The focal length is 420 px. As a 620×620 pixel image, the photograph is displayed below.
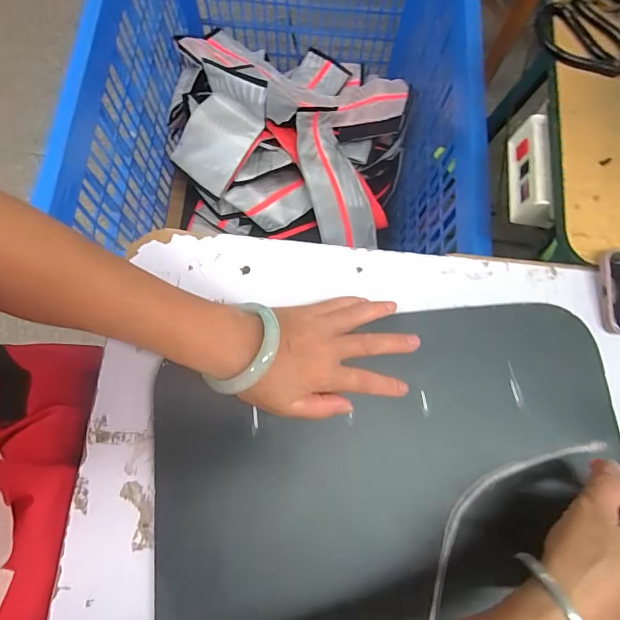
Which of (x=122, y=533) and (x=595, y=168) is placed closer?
(x=122, y=533)

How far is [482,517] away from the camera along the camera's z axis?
331mm

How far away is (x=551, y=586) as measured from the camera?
0.793 ft

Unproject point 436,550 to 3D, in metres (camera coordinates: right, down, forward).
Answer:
(0.097, 0.186, 0.322)

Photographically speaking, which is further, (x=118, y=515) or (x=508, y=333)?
(x=508, y=333)

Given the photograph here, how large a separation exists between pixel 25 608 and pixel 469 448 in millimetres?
348

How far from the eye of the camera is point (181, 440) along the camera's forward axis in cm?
34.1

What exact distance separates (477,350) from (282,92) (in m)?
0.847

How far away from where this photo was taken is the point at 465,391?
1.168 feet

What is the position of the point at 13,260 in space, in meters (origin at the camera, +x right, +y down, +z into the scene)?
(-0.181, -0.030, 0.255)

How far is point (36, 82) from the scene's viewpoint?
1206 millimetres

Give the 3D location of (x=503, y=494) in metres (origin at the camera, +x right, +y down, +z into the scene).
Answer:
(0.157, 0.149, 0.337)

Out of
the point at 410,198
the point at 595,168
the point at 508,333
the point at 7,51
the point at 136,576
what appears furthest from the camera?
the point at 7,51

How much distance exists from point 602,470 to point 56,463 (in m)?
0.418

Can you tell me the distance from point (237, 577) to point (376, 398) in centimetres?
17.1

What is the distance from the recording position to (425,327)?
0.368 metres

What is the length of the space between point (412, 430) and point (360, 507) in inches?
2.92

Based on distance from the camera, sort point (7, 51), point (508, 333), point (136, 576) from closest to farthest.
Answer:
1. point (136, 576)
2. point (508, 333)
3. point (7, 51)

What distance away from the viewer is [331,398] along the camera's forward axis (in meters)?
0.333

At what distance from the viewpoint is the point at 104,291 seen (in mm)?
280

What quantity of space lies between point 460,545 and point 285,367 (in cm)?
19.5

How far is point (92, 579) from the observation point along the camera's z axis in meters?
0.318
